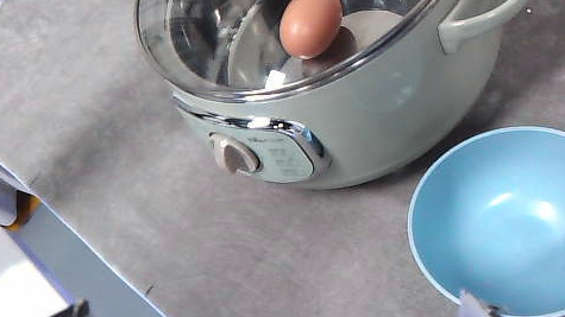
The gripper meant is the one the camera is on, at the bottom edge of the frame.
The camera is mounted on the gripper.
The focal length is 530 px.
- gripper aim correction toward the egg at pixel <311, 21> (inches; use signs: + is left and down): [-0.8, -2.4]
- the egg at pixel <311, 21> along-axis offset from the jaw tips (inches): 11.9
